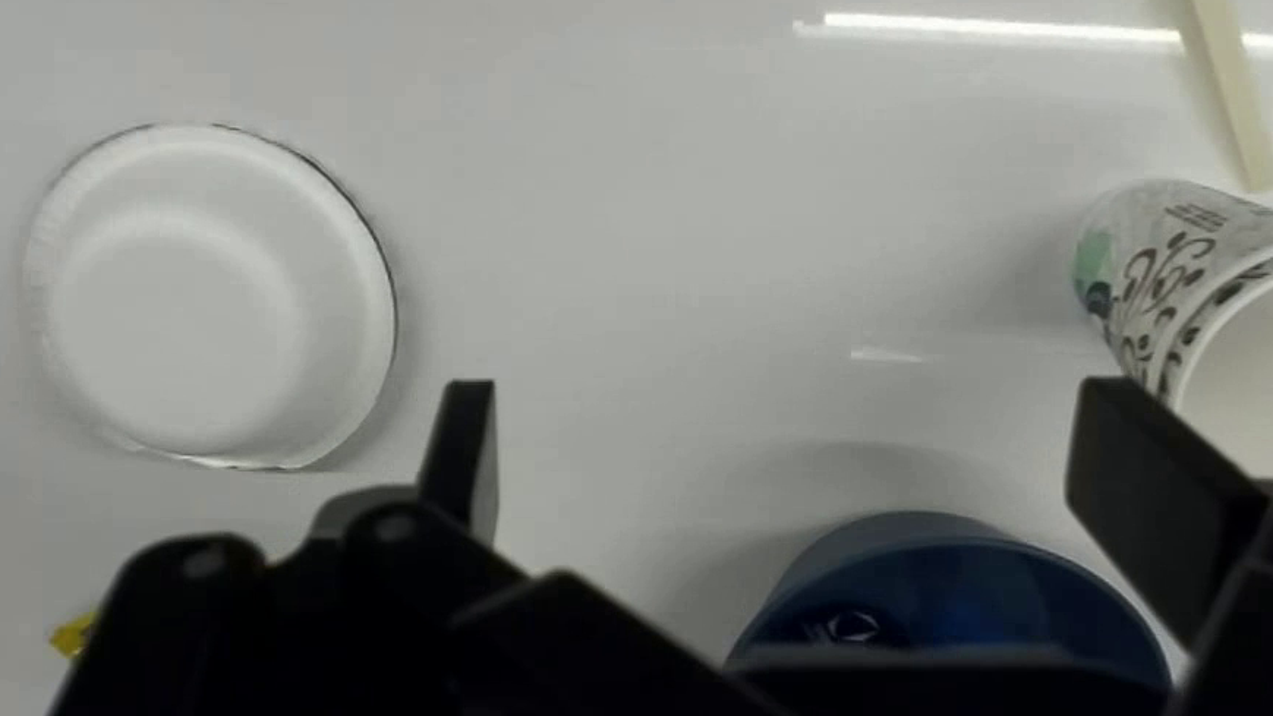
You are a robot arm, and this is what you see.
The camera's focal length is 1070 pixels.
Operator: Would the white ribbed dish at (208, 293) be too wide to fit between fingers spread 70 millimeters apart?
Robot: yes
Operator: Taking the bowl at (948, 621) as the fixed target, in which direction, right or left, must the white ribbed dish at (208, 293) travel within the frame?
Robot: right
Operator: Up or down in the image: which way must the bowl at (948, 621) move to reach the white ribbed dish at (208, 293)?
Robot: up
